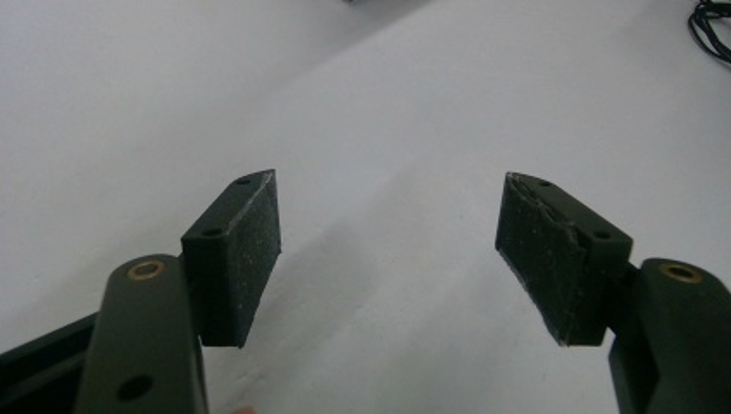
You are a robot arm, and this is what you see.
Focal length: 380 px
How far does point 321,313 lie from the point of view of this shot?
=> 12.7 cm
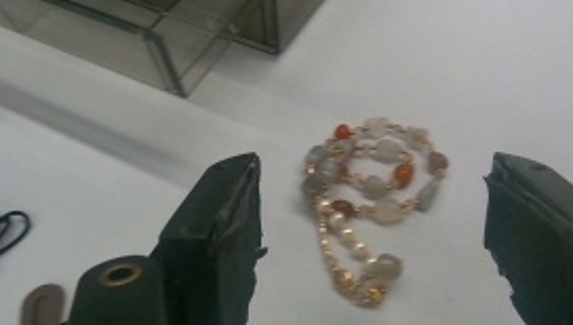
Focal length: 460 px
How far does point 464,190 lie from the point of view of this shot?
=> 17.9 cm
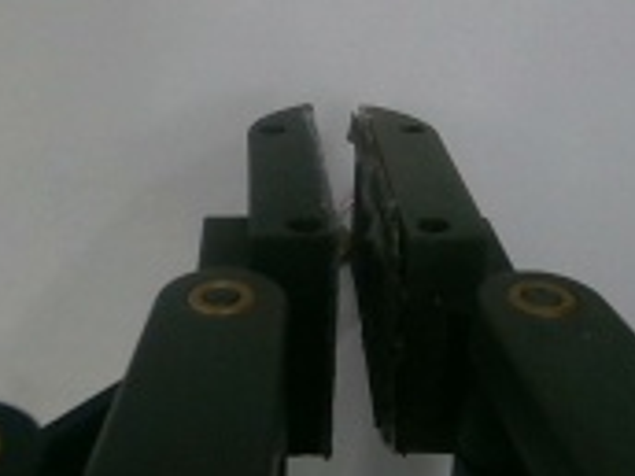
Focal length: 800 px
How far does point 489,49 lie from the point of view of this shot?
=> 11.9 cm
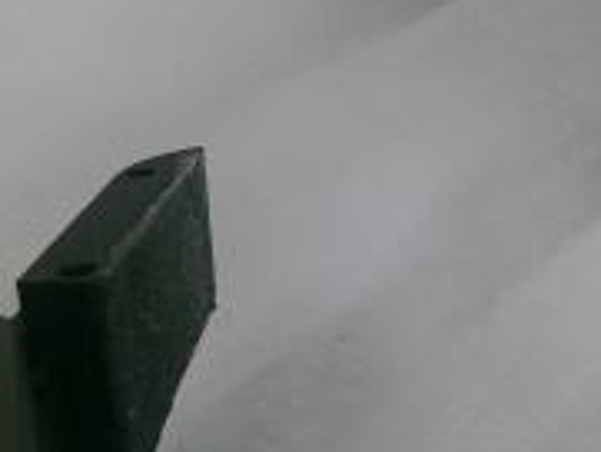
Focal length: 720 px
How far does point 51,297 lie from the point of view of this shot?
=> 7.7 cm
